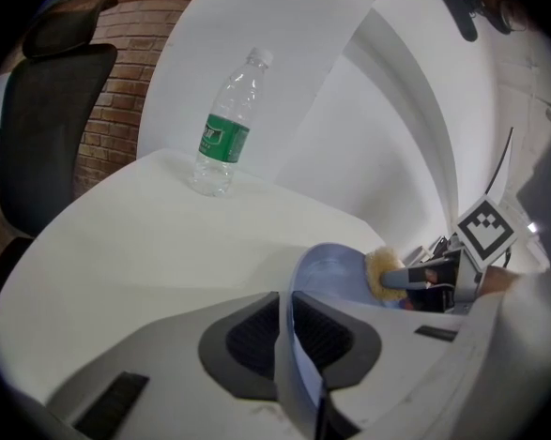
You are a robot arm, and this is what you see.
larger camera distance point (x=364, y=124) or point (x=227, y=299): point (x=364, y=124)
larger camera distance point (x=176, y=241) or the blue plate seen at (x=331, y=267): blue plate seen at (x=331, y=267)
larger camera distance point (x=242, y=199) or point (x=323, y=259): point (x=242, y=199)
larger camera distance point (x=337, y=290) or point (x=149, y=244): point (x=337, y=290)
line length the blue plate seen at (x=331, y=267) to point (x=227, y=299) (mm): 150
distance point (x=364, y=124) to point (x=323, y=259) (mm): 695
